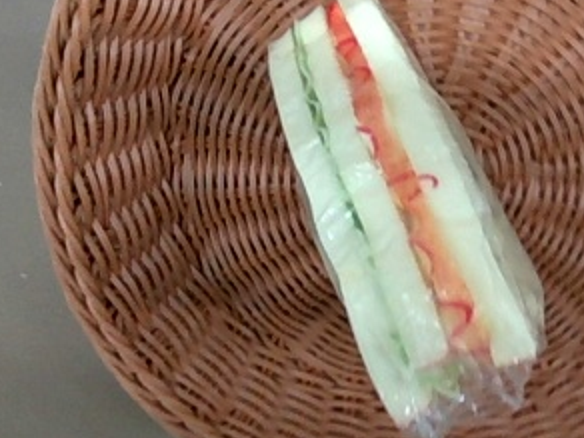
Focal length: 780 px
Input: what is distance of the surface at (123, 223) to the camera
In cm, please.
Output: 32.0 cm
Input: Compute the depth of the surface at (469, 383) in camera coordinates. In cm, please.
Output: 21.3 cm
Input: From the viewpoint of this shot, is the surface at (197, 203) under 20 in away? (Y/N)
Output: Y
